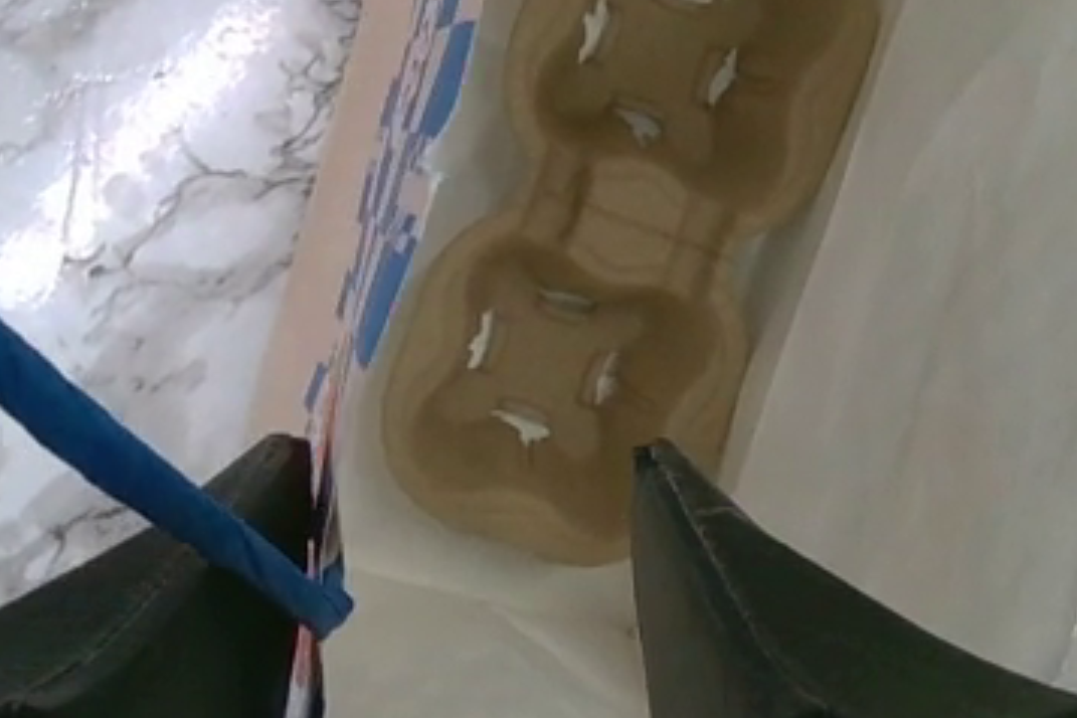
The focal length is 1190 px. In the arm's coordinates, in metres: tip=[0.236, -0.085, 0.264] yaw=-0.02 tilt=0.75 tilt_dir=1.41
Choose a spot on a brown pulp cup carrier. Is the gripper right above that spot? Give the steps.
Brown pulp cup carrier: pixel (680, 76)
Going straight down, the gripper lands at: (400, 274)
Offset right in the picture ≈ 0.088 m
Offset up in the picture ≈ 0.064 m
Picture right, in the arm's axes = (cos(yaw), sin(yaw)) = (cos(-0.02), sin(-0.02)) = (1.000, -0.020)
Picture up, in the arm's axes = (-sin(yaw), cos(yaw)) = (0.020, 1.000)
Move = offset right * picture right + offset up * picture up = 0.088 * (1.000, -0.020) + 0.064 * (0.020, 1.000) = (0.089, 0.062) m
Target = tip + move = (0.236, -0.085) + (0.089, 0.062) = (0.325, -0.023) m
Length of the move = sqrt(0.089^2 + 0.062^2) = 0.108 m
Lined up (within 0.02 m)? 0.108 >= 0.02, so no
